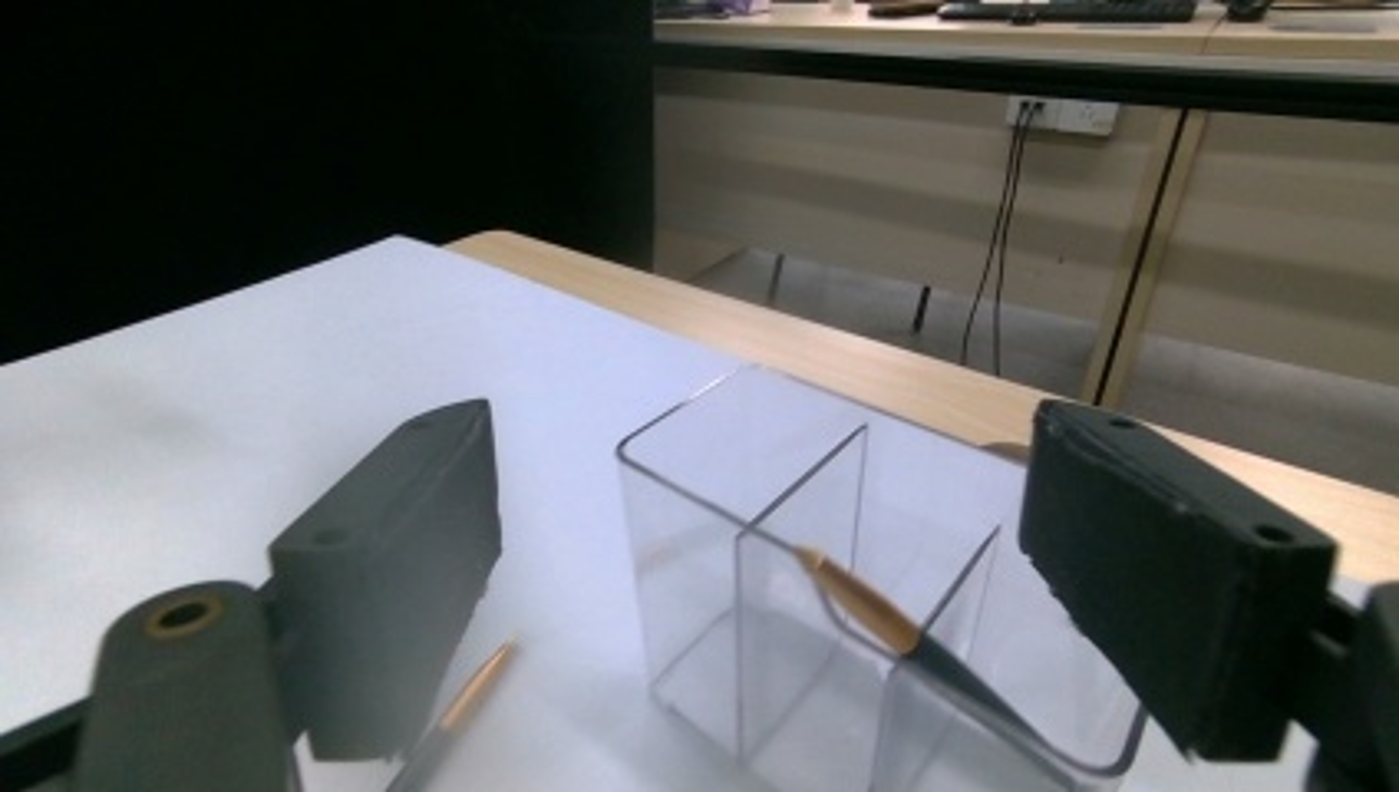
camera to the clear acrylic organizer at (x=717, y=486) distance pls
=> Roughly 0.23 metres.
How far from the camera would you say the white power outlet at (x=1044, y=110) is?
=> Roughly 1.22 metres.
